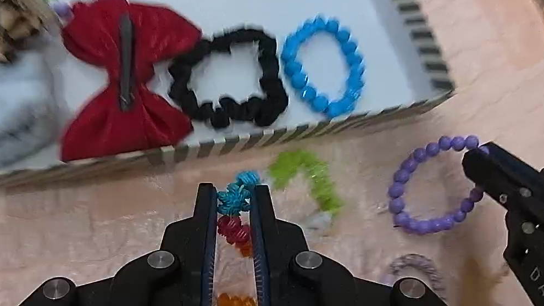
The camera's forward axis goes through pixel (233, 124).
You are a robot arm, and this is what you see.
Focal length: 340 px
Taking the camera as the origin, where is the red bow? Express it as x, y, z in millimetres along x right, y forward, z up. Answer: [-61, 153, -7]
Give three numbers, x, y, z, in millimetres: the position of the black scrunchie relative to the camera, with axes x right, y forward, z up. Answer: [16, 175, 3]
